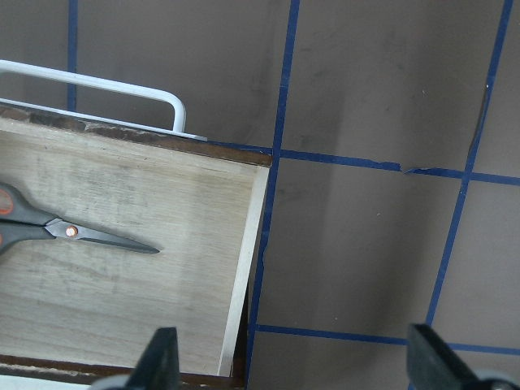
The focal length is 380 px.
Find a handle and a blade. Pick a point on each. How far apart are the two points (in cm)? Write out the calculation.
Handle: at (11, 67), depth: about 29.7 cm
Blade: at (58, 227), depth: about 33.9 cm
Offset across the image: about 13.3 cm
Depth offset = 33.9 - 29.7 = 4.2 cm
Distance = sqrt(offset across the image^2 + depth offset^2) = sqrt(13.3^2 + 4.2^2) = 13.9 cm
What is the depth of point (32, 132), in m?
0.292
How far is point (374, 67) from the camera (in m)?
0.433
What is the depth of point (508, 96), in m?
0.443
